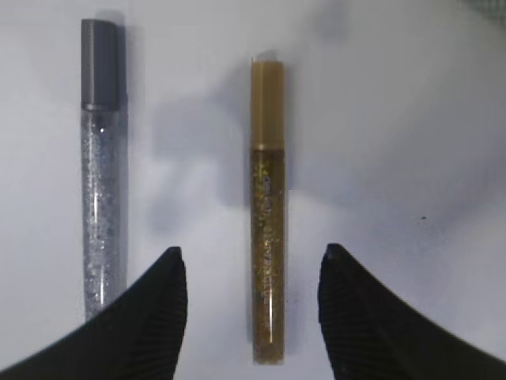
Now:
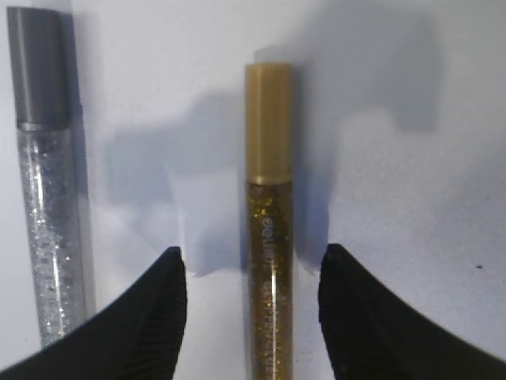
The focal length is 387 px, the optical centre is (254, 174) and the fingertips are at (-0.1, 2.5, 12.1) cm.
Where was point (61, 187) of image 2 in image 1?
[111, 155]
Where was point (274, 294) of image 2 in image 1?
[271, 237]
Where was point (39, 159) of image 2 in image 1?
[97, 132]
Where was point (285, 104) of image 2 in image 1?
[280, 90]
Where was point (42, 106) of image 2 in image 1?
[101, 93]
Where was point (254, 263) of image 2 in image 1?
[255, 212]
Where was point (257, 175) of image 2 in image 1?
[259, 143]
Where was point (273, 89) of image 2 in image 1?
[271, 82]
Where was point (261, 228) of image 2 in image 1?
[261, 183]
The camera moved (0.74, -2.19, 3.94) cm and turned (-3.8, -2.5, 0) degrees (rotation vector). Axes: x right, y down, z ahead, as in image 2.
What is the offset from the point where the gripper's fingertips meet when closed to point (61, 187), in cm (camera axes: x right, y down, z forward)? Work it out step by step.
In image 1: (111, 155)
Lens distortion: small
Without the rotation = (111, 155) rotated by (3.8, 2.5, 0) degrees = (129, 130)
Shift in x = 129 − 61 = 68 px
Pixels from centre = 129 − 254 = -125 px
Depth = (focal length × move right − pixels from centre × move ahead) / shift = (387 × 0.74 − (-125) × 3.94) / 68 = (286.38 − (-492.5)) / 68 = 778.88 / 68 = 11.5 cm
Right of the camera = (x − centre x) × depth / focal length = (61 − 254) × 11.5 / 387 = -5.7 cm
Down from the camera = (y − centre y) × depth / focal length = (187 − 174) × 11.5 / 387 = 0.4 cm
Offset = (right, down, depth) − fingertips = (-5.7, 0.4, 11.5) − (-0.1, 2.5, 12.1) = (-5.6, -2.1, -0.6) cm
Would closing now pinch that exact spot? no
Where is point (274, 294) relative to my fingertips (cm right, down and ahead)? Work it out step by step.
In image 1: (271, 237)
Lens distortion: small
Without the rotation = (271, 237) rotated by (3.8, 2.5, 0) degrees = (288, 211)
Shift in y = 211 − 294 = -83 px
Pixels from centre = 211 − 174 = 37 px
Depth = (focal length × move down − pixels from centre × move ahead) / shift = (387 × (-2.19) − 37 × 3.94) / (-83) = (-847.53 − 145.78) / (-83) = -993.31 / (-83) = 12.0 cm
Right of the camera = (x − centre x) × depth / focal length = (274 − 254) × 12.0 / 387 = 0.6 cm
Down from the camera = (y − centre y) × depth / focal length = (294 − 174) × 12.0 / 387 = 3.7 cm
Offset = (right, down, depth) − fingertips = (0.6, 3.7, 12.0) − (-0.1, 2.5, 12.1) = (0.7, 1.2, -0.1) cm
Would closing now pinch that exact spot? yes
